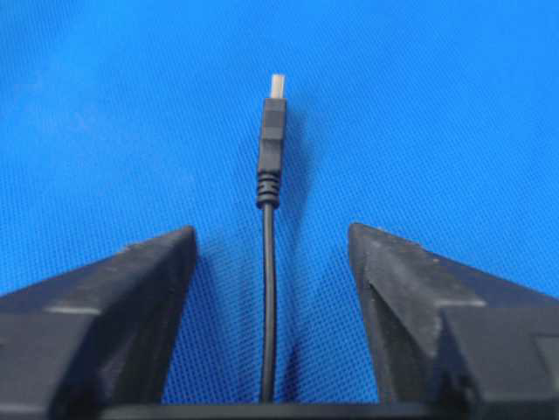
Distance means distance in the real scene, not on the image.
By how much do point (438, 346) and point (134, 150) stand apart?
12.7 centimetres

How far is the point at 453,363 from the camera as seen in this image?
0.085 meters

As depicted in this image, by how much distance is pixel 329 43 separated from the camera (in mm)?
208

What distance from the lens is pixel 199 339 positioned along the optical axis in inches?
6.08

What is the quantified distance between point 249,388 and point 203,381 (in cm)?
1.2

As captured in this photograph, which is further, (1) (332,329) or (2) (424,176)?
(2) (424,176)

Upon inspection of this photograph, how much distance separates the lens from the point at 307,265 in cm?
16.5

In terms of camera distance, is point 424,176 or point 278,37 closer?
point 424,176

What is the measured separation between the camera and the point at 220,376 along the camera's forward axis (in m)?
0.149

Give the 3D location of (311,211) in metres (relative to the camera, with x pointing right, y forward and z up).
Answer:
(0.011, 0.174, 0.002)

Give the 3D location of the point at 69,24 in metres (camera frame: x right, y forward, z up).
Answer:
(-0.079, 0.217, 0.074)

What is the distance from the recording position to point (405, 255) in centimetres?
12.2

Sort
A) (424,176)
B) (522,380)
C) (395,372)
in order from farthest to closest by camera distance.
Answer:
(424,176) > (395,372) > (522,380)

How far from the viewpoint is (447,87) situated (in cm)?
19.7

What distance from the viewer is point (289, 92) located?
19.7 cm

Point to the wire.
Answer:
(268, 262)

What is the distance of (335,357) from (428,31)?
0.419 feet

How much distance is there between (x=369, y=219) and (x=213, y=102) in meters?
0.068
